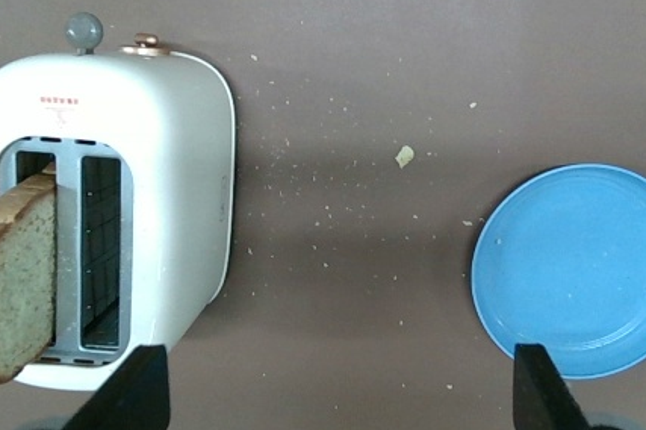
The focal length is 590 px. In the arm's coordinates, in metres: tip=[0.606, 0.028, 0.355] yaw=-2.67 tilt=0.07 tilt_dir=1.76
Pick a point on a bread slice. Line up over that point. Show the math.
Bread slice: pixel (0, 264)
Spot straight below the gripper: (376, 141)
Gap right in the image ≈ -0.202 m
Gap up in the image ≈ -0.028 m
Image right, in the arm's axes = (cos(yaw), sin(yaw)) = (cos(-2.67), sin(-2.67)) = (-0.891, -0.454)
Image up, in the arm's axes = (-sin(yaw), cos(yaw)) = (0.454, -0.891)
Move = gap right * image right + gap up * image up = -0.202 * (-0.891, -0.454) + (-0.028) * (0.454, -0.891) = (0.167, 0.117) m
Target = tip + move = (0.606, 0.028) + (0.167, 0.117) = (0.773, 0.145) m
Length of the move = sqrt(0.167^2 + 0.117^2) = 0.204 m
Lined up already (within 0.02 m)? 0.204 >= 0.02, so no
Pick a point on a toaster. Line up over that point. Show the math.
Toaster: pixel (130, 121)
Spot straight below the gripper: (376, 141)
Gap right in the image ≈ -0.146 m
Gap up in the image ≈ 0.042 m
Image right, in the arm's axes = (cos(yaw), sin(yaw)) = (cos(-2.67), sin(-2.67)) = (-0.891, -0.454)
Image up, in the arm's axes = (-sin(yaw), cos(yaw)) = (0.454, -0.891)
Move = gap right * image right + gap up * image up = -0.146 * (-0.891, -0.454) + 0.042 * (0.454, -0.891) = (0.149, 0.029) m
Target = tip + move = (0.606, 0.028) + (0.149, 0.029) = (0.755, 0.057) m
Length of the move = sqrt(0.149^2 + 0.029^2) = 0.152 m
Lined up already (within 0.02 m)? 0.152 >= 0.02, so no
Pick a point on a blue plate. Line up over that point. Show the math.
Blue plate: pixel (584, 256)
Spot straight below the gripper: (376, 141)
Gap right in the image ≈ 0.185 m
Gap up in the image ≈ -0.108 m
Image right, in the arm's axes = (cos(yaw), sin(yaw)) = (cos(-2.67), sin(-2.67)) = (-0.891, -0.454)
Image up, in the arm's axes = (-sin(yaw), cos(yaw)) = (0.454, -0.891)
Move = gap right * image right + gap up * image up = 0.185 * (-0.891, -0.454) + (-0.108) * (0.454, -0.891) = (-0.214, 0.012) m
Target = tip + move = (0.606, 0.028) + (-0.214, 0.012) = (0.392, 0.040) m
Length of the move = sqrt((-0.214)^2 + 0.012^2) = 0.214 m
Lined up already (within 0.02 m)? 0.214 >= 0.02, so no
